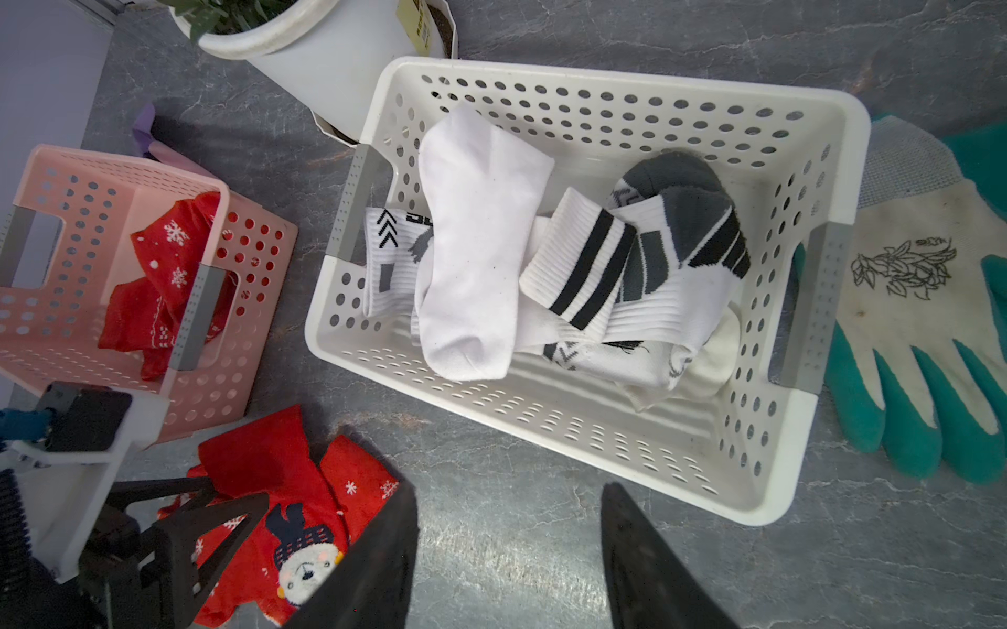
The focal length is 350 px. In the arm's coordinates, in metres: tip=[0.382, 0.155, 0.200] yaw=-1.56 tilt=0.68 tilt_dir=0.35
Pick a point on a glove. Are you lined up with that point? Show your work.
Glove: at (918, 370)
Going straight down, the gripper lands at: (556, 436)
Gap right in the picture: about 0.201 m
Gap up in the picture: about 0.037 m
Picture right, in the arm's axes = (cos(yaw), sin(yaw)) = (cos(-1.56), sin(-1.56)) = (0.011, -1.000)
Picture up, in the arm's axes = (-sin(yaw), cos(yaw)) = (1.000, 0.011)
Move = gap right * picture right + gap up * picture up = 0.201 * (0.011, -1.000) + 0.037 * (1.000, 0.011) = (0.039, -0.201) m
Goal = tip + move = (0.382, 0.155) + (0.039, -0.201) = (0.421, -0.046) m
Distance to move = sqrt(0.039^2 + (-0.201)^2) = 0.205 m
Lined up (within 0.02 m)? 0.205 >= 0.02, so no
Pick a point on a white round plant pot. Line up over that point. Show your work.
White round plant pot: at (327, 46)
Going straight down, the gripper lands at: (556, 436)
Gap right in the picture: about -0.141 m
Gap up in the picture: about 0.226 m
Picture right, in the arm's axes = (cos(yaw), sin(yaw)) = (cos(-1.56), sin(-1.56)) = (0.011, -1.000)
Picture up, in the arm's axes = (-sin(yaw), cos(yaw)) = (1.000, 0.011)
Move = gap right * picture right + gap up * picture up = -0.141 * (0.011, -1.000) + 0.226 * (1.000, 0.011) = (0.224, 0.143) m
Goal = tip + move = (0.382, 0.155) + (0.224, 0.143) = (0.606, 0.298) m
Distance to move = sqrt(0.224^2 + 0.143^2) = 0.266 m
Lined up already (within 0.02 m)? 0.266 >= 0.02, so no
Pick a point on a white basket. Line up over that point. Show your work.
White basket: at (718, 453)
Going straight down, the gripper lands at: (556, 436)
Gap right in the picture: about 0.096 m
Gap up in the picture: about -0.012 m
Picture right, in the arm's axes = (cos(yaw), sin(yaw)) = (cos(-1.56), sin(-1.56)) = (0.011, -1.000)
Picture up, in the arm's axes = (-sin(yaw), cos(yaw)) = (1.000, 0.011)
Move = gap right * picture right + gap up * picture up = 0.096 * (0.011, -1.000) + (-0.012) * (1.000, 0.011) = (-0.011, -0.096) m
Goal = tip + move = (0.382, 0.155) + (-0.011, -0.096) = (0.371, 0.059) m
Distance to move = sqrt((-0.011)^2 + (-0.096)^2) = 0.097 m
Lined up already (within 0.02 m)? 0.097 >= 0.02, so no
